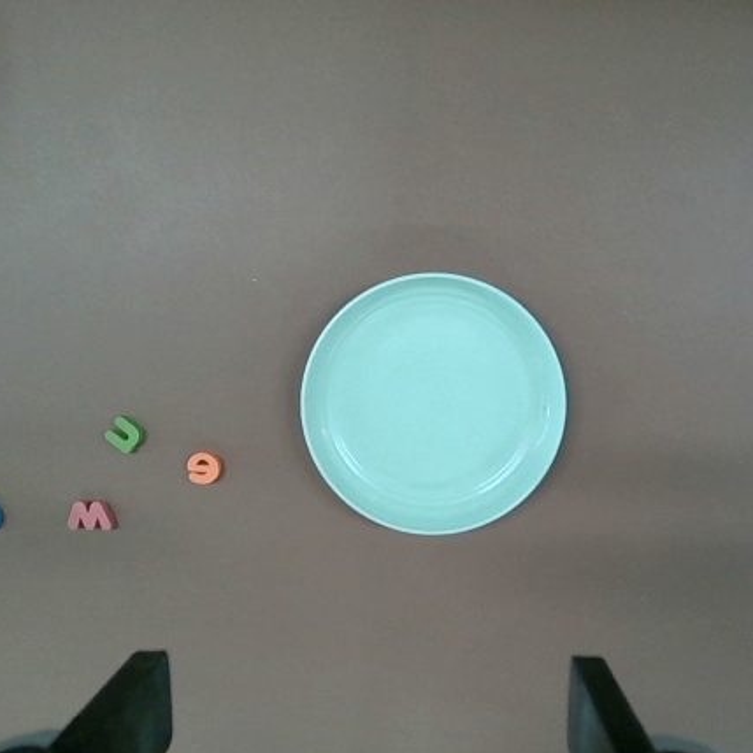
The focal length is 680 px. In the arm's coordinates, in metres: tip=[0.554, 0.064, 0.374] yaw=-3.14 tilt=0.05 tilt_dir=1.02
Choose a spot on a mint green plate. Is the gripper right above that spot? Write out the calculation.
Mint green plate: at (434, 381)
Where the gripper would land: (414, 425)
Offset right in the picture ≈ 0.016 m
Offset up in the picture ≈ 0.034 m
Picture right, in the arm's axes = (cos(yaw), sin(yaw)) = (cos(-3.14), sin(-3.14)) = (-1.000, -0.002)
Picture up, in the arm's axes = (-sin(yaw), cos(yaw)) = (0.002, -1.000)
Move = offset right * picture right + offset up * picture up = 0.016 * (-1.000, -0.002) + 0.034 * (0.002, -1.000) = (-0.016, -0.034) m
Goal = tip + move = (0.554, 0.064) + (-0.016, -0.034) = (0.538, 0.030) m
Length of the move = sqrt((-0.016)^2 + (-0.034)^2) = 0.038 m
Lined up (within 0.02 m)? 0.038 >= 0.02, so no
